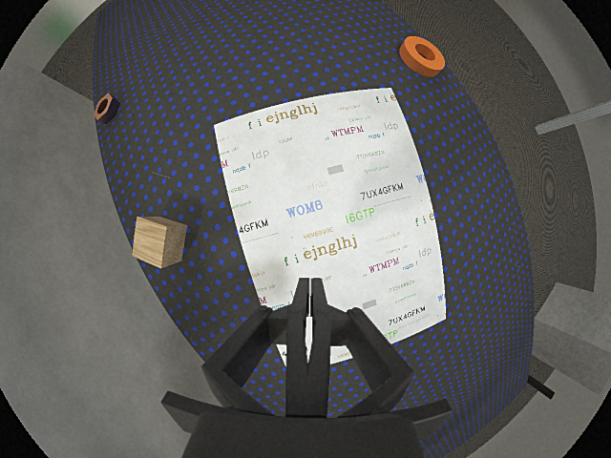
Input: How far is the nut at x=109, y=110 located from the cube at x=158, y=240?
(a) 0.06 m
(b) 0.23 m
(c) 0.12 m
(d) 0.03 m
Output: b
Input: Give me the depth of the nut at x=109, y=110.
(a) 0.11 m
(b) 0.06 m
(c) 0.17 m
(d) 0.29 m
Output: c
Input: delta depth point x=283, y=347 vs the cube at x=158, y=240?
(a) 0.02 m
(b) 0.05 m
Output: b
Input: the depth at point x=495, y=176?
(a) 0.94 m
(b) 0.21 m
(c) 1.97 m
(d) 0.45 m
Output: b
